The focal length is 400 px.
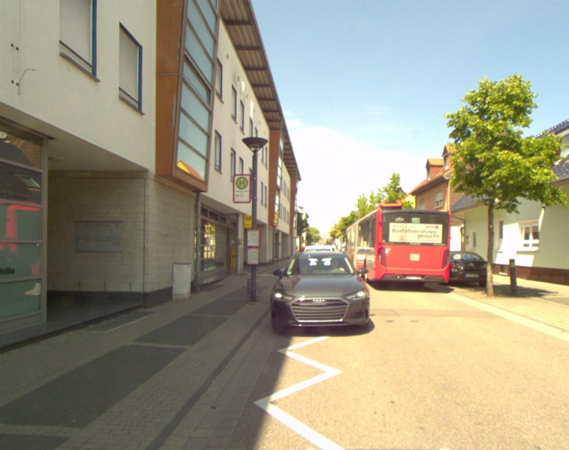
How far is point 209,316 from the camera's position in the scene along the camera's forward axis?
9.22 meters

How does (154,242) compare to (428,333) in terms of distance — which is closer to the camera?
(428,333)

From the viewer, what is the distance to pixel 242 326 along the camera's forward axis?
8299mm

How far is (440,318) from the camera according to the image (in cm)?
883

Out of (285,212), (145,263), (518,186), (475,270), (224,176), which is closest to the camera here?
(145,263)

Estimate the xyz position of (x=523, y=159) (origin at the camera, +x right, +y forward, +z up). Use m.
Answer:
(7.07, 11.45, 1.90)

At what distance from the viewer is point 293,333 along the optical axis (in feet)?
21.2

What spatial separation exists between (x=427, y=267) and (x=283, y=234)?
32.0 meters

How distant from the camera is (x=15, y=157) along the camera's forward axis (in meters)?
7.64

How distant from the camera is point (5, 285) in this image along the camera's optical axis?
5.91 meters

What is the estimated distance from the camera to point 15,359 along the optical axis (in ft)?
18.1

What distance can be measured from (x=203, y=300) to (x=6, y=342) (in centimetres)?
612

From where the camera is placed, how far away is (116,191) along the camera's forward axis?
9386mm

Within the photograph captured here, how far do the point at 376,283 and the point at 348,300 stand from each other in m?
6.36

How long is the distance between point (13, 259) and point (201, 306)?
5.18 metres

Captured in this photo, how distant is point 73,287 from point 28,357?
165 inches

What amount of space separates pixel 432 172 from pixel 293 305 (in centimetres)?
3320

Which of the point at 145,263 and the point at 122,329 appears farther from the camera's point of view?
the point at 145,263

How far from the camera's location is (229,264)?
23.9 m

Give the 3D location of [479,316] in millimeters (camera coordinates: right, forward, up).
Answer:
(4732, 9226, -2240)

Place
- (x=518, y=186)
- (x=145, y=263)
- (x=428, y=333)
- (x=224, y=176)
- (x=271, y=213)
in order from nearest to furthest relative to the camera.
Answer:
(x=428, y=333) → (x=145, y=263) → (x=518, y=186) → (x=224, y=176) → (x=271, y=213)

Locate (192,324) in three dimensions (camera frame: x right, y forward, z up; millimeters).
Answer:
(-1904, 8302, -2091)

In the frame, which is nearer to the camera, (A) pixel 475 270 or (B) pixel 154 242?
(B) pixel 154 242
